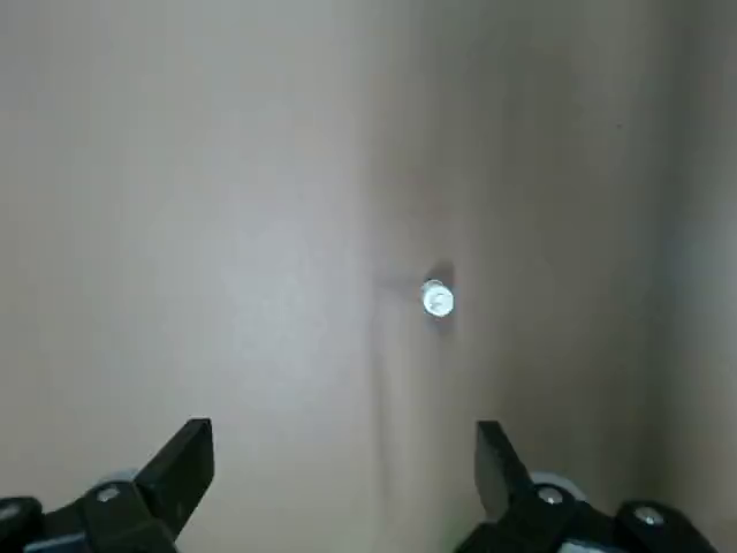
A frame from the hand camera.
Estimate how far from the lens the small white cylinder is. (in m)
0.512 metres
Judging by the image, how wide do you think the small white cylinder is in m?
0.037 metres
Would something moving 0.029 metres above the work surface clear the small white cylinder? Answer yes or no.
no
